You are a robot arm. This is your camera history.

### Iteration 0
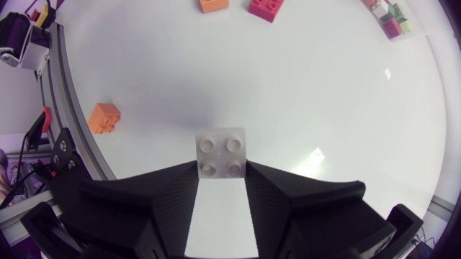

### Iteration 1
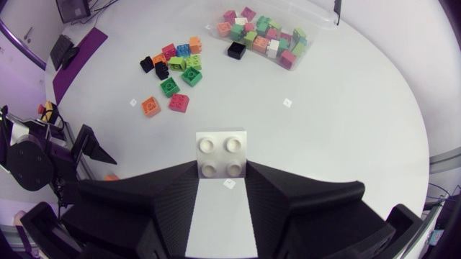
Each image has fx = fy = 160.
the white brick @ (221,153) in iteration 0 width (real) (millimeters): 29
